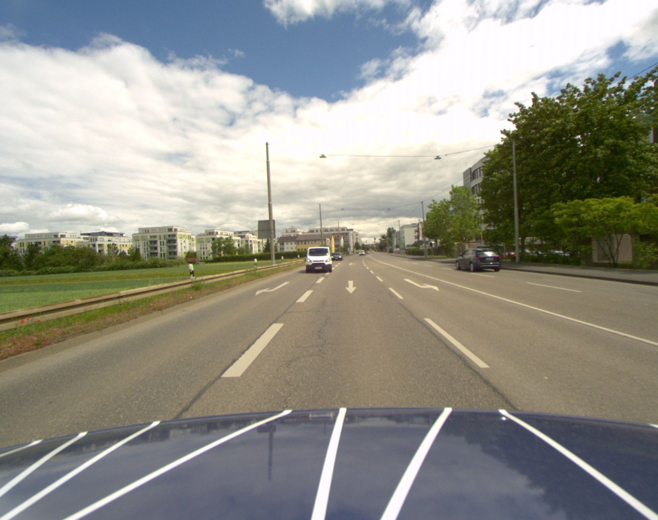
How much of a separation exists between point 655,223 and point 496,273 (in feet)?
24.1

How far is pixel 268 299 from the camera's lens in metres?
11.4

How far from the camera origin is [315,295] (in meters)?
12.1

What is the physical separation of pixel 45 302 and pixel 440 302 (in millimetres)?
24550

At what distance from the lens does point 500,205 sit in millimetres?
32533

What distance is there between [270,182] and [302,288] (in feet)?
42.5

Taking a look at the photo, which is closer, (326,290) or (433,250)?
(326,290)

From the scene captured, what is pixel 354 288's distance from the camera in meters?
14.0

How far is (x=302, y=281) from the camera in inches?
705

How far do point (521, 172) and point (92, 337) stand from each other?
28.6 metres

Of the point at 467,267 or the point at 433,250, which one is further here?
the point at 433,250

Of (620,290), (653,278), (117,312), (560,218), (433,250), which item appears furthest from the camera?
(433,250)

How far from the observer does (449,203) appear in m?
44.2

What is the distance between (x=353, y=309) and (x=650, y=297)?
362 inches

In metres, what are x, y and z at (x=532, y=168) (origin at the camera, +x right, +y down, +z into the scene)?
(16.25, -7.25, 23.90)

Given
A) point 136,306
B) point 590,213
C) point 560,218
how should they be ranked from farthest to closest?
point 560,218
point 590,213
point 136,306

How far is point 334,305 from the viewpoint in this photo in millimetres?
9657

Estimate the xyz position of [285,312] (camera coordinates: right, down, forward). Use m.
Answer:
(-1.23, 1.47, 8.97)

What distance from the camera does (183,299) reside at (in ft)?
32.9

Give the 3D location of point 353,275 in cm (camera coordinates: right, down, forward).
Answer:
(166, 103, 2080)

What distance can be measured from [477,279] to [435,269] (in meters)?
7.92

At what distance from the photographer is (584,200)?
2189cm

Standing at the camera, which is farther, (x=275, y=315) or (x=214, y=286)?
(x=214, y=286)
